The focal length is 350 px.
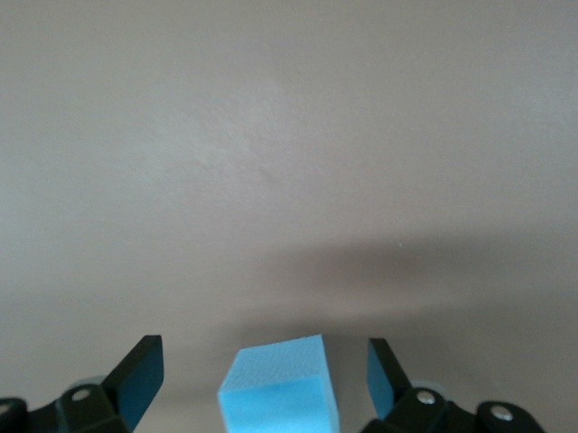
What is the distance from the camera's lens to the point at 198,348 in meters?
0.249

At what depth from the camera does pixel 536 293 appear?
23.1 cm

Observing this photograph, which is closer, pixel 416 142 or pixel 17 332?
pixel 416 142

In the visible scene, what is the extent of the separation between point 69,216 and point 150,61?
4.96 inches

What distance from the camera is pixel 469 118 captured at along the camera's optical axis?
0.230m

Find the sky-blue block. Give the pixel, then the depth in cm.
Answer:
[280,387], 18.1 cm

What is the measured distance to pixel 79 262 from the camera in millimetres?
253

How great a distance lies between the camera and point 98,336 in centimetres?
25.4

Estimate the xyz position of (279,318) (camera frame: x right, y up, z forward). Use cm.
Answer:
(-0.8, -7.1, 24.4)

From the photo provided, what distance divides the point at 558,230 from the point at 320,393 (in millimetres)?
188

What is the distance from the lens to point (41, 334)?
25.7 centimetres

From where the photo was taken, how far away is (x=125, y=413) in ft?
0.380

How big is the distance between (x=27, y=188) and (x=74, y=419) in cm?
22.1

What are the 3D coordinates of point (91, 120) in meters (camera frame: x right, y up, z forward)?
(-0.143, 0.070, 0.248)

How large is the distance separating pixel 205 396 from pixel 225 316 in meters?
0.062

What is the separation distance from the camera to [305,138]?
23.8cm

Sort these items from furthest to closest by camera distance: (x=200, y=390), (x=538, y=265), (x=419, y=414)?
1. (x=200, y=390)
2. (x=538, y=265)
3. (x=419, y=414)
